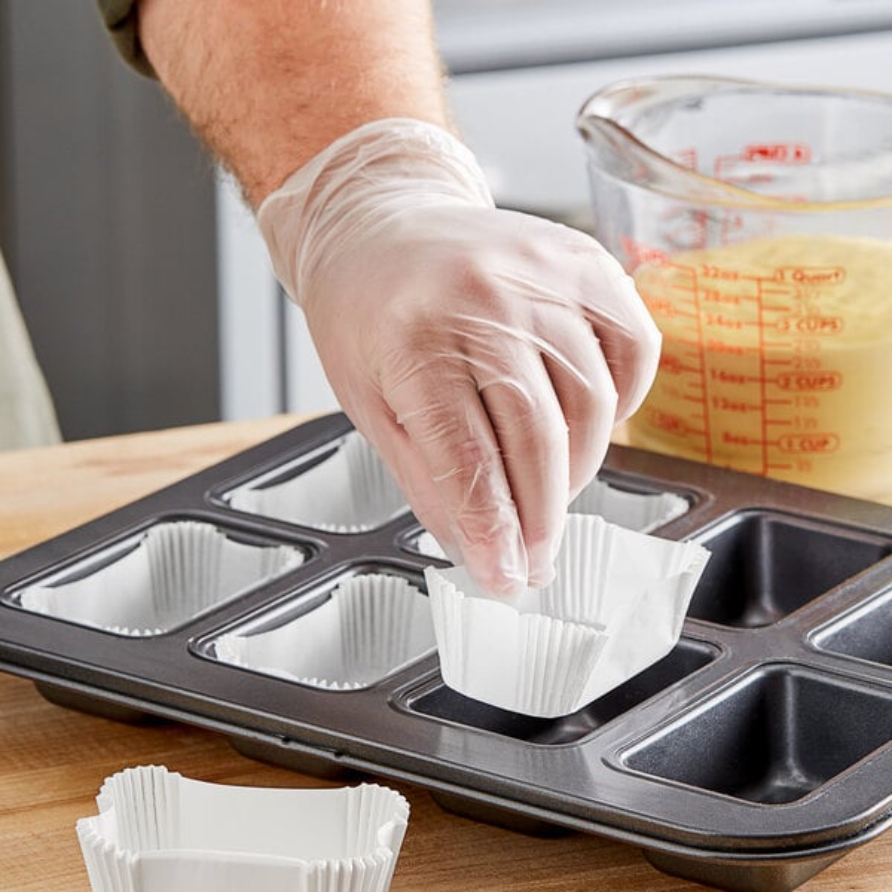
Range to the white paper liner at (164,580)? A rough figure will do. Say it as you would aloud.
Answer:
ninety-nine centimetres
Range to the muffin pan cavity at (567,723)? A rough figure will do. Say it as you would aloud.
Answer:
ninety-two centimetres
Range to point (833,693)? A rough figure will do. Say it as you would aloud.
Answer:
eighty-eight centimetres
Range to the latex glove at (463,338)? A rough figure will do. Say it as you would aloud.
Answer:
eighty-eight centimetres
Range to point (15,515)? A rough figure will do. Say it as you would aloud.
Answer:
one hundred seven centimetres
Range to point (342,619)? A rough figure will do. Say it as you would aloud.
Answer:
ninety-five centimetres
